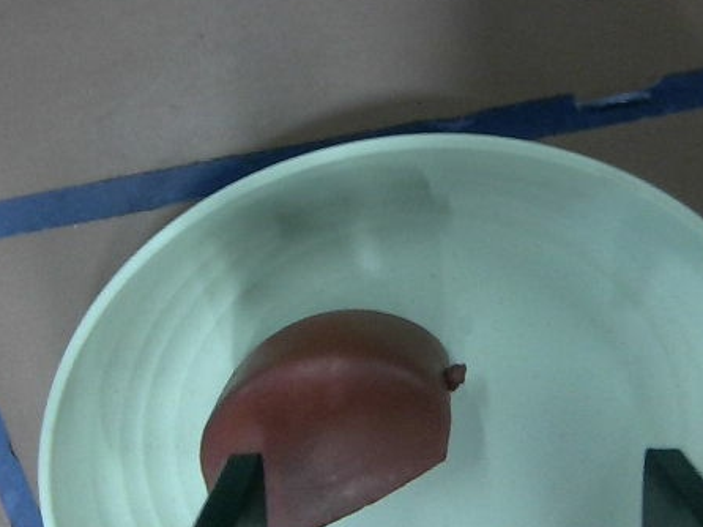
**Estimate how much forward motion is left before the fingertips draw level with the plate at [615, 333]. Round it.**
About 4 cm

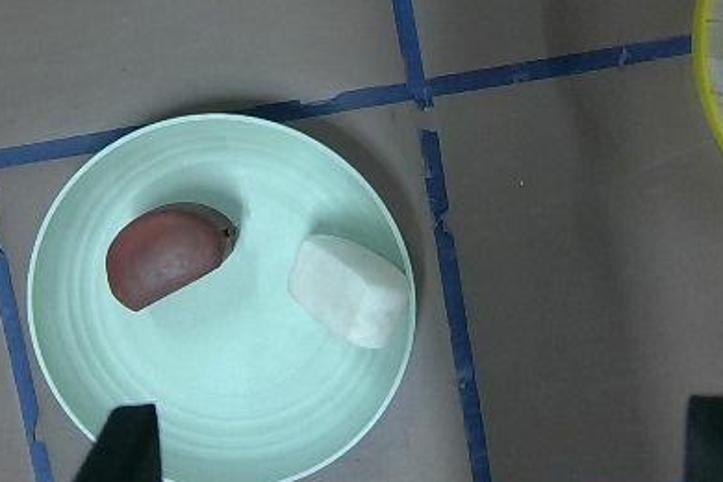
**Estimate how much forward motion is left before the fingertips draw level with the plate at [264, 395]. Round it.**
About 30 cm

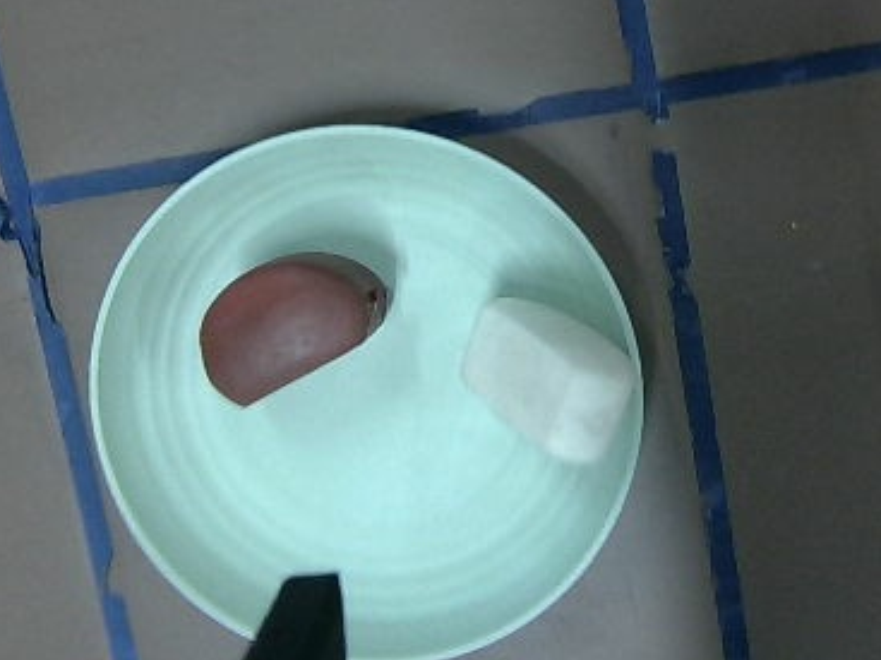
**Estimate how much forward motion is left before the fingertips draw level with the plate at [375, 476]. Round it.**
About 26 cm

